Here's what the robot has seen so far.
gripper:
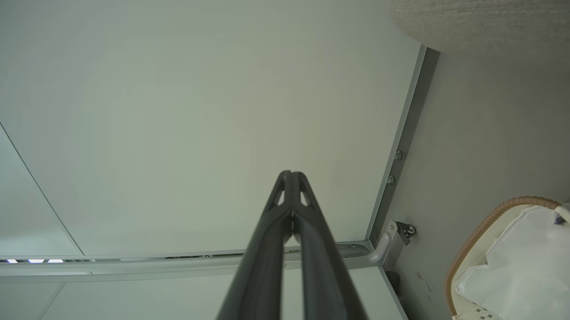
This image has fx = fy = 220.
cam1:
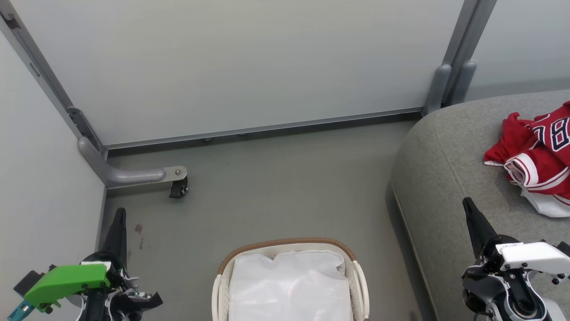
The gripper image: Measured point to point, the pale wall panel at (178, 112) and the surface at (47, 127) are 37 centimeters apart.
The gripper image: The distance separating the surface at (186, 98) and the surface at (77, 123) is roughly 31 centimeters.
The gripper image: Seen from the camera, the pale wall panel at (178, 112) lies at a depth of 60 centimeters.
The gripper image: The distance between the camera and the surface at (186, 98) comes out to 58 centimeters.
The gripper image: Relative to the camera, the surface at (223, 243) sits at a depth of 87 centimeters.
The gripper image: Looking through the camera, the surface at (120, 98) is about 56 centimeters away.
